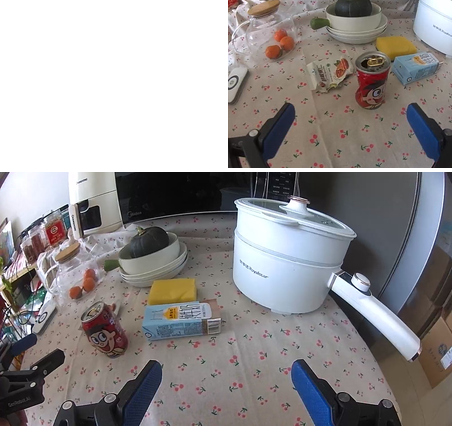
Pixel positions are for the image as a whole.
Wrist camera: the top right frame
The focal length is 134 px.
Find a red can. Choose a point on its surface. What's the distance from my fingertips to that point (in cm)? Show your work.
Where the fingertips would meet: pixel (350, 101), depth ≈ 13.1 cm
Red can: pixel (373, 80), depth ≈ 16.4 cm
Forward = object depth - fingertip depth = 16.4 - 13.1 = 3.3 cm
Right of the fingertips ≈ 2.8 cm
Down from the fingertips ≈ -1.8 cm
Total distance = sqrt(forward^2 + right^2 + down^2) = sqrt(3.3^2 + 2.8^2 + (-1.8)^2) = 4.7 cm
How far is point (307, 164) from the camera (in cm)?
13.8
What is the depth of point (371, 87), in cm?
16.9
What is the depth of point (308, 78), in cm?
23.3
